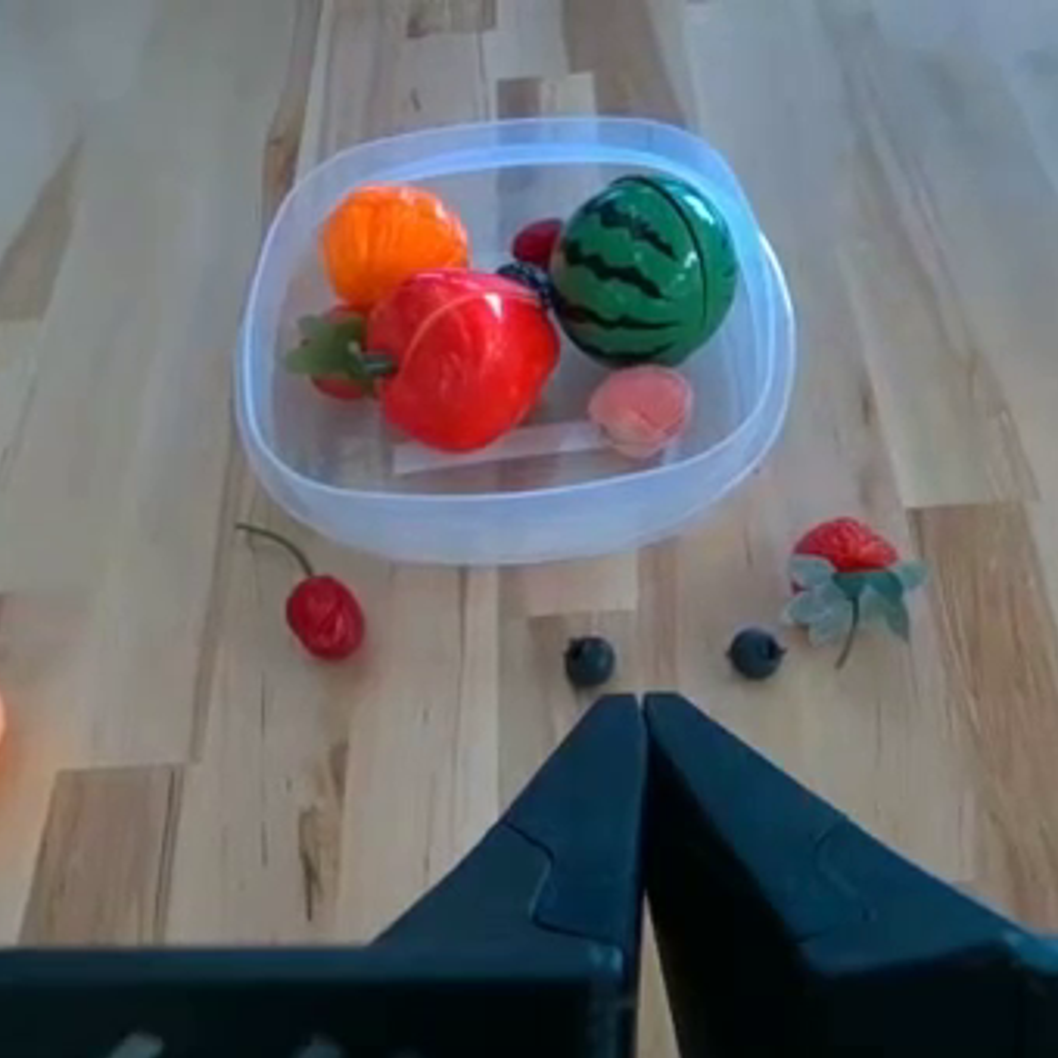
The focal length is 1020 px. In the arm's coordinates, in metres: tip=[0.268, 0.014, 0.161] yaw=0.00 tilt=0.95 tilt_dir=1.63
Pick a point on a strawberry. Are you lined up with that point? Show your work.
Strawberry: pixel (847, 574)
Spot straight below the gripper: (648, 1025)
Gap right in the image ~ 0.066 m
Gap up in the image ~ 0.121 m
Image right, in the arm's axes = (cos(yaw), sin(yaw)) = (cos(0.00), sin(0.00)) = (1.000, 0.000)
Image up, in the arm's axes = (-sin(yaw), cos(yaw)) = (0.000, 1.000)
Move = gap right * image right + gap up * image up = 0.066 * (1.000, 0.000) + 0.121 * (0.000, 1.000) = (0.066, 0.121) m
Target = tip + move = (0.268, 0.014) + (0.066, 0.121) = (0.334, 0.135) m
Length of the move = sqrt(0.066**2 + 0.121**2) = 0.138 m
Lined up (within 0.02 m)? 0.138 >= 0.02, so no
